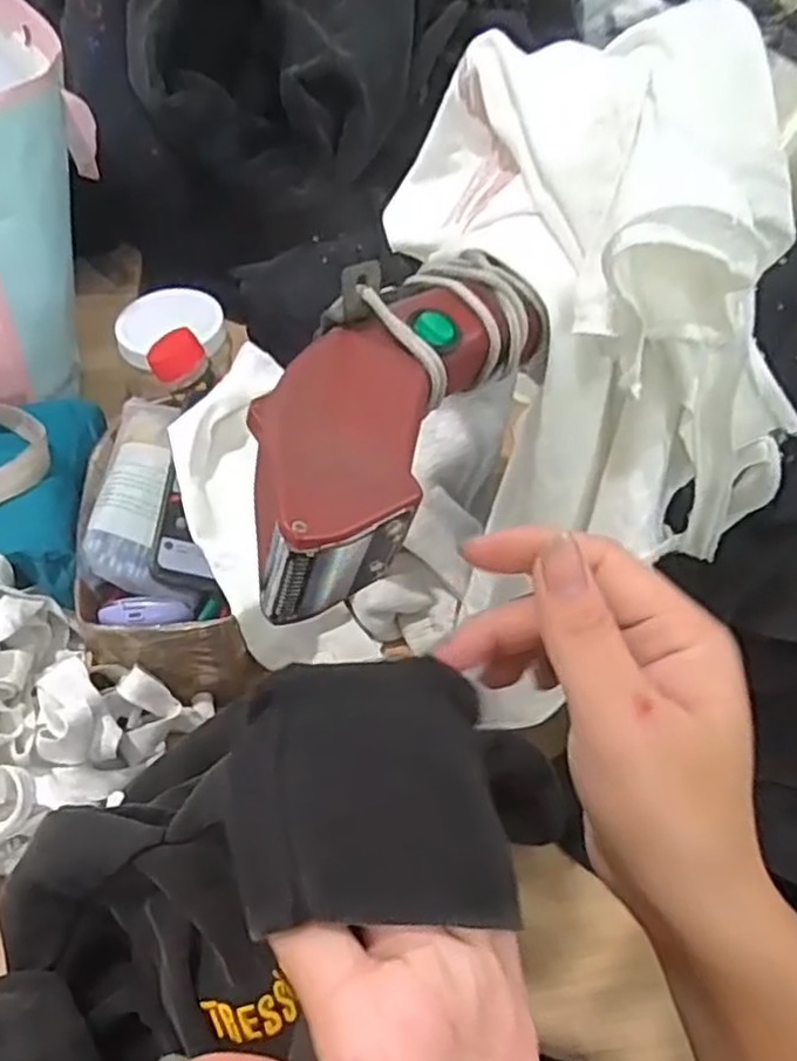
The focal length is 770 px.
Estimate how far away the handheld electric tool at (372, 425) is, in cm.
28.7
